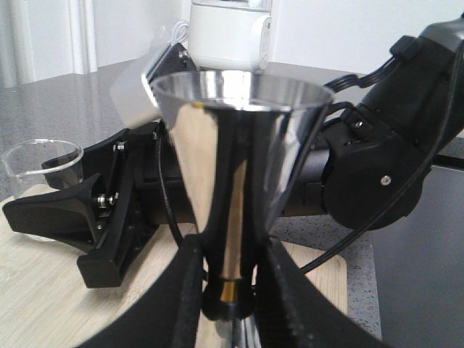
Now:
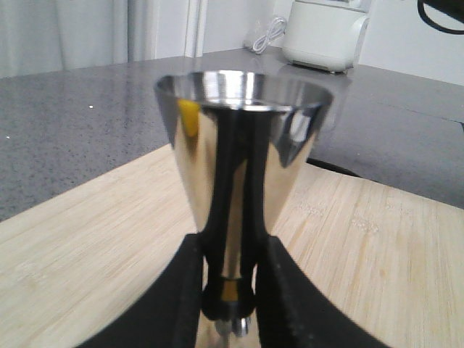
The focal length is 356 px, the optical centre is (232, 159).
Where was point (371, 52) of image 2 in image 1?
[283, 49]
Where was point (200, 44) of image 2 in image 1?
[92, 57]
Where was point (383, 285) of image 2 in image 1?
out of view
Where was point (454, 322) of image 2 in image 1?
out of view
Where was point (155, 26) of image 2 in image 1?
[28, 44]
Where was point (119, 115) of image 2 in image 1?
out of view
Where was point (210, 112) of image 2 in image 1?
moved
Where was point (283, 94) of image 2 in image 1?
moved
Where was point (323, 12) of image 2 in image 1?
[223, 14]
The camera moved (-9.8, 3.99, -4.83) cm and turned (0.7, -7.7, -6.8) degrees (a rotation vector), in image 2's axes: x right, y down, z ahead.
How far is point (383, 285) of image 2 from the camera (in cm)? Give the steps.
In image 1: out of view, so can't triangulate
Depth ~ 20.7 cm
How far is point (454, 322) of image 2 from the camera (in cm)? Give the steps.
In image 1: out of view, so can't triangulate
Depth ~ 18.9 cm
